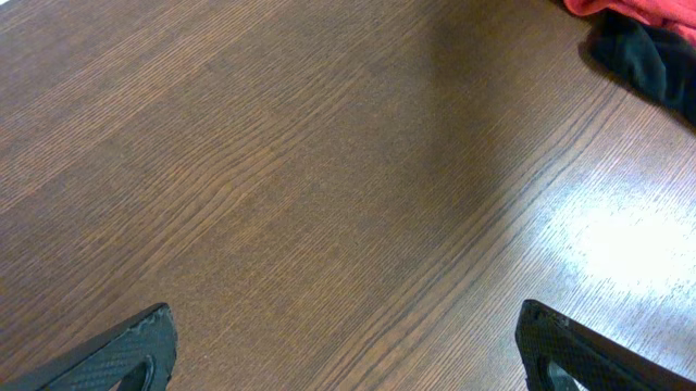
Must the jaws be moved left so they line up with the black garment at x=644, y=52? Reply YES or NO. NO
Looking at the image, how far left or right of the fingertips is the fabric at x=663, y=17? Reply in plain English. Around 27.8 cm right.
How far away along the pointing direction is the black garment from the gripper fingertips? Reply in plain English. 26.0 cm in the pointing direction.
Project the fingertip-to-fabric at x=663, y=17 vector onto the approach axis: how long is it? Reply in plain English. Roughly 27.7 cm ahead of the tips.
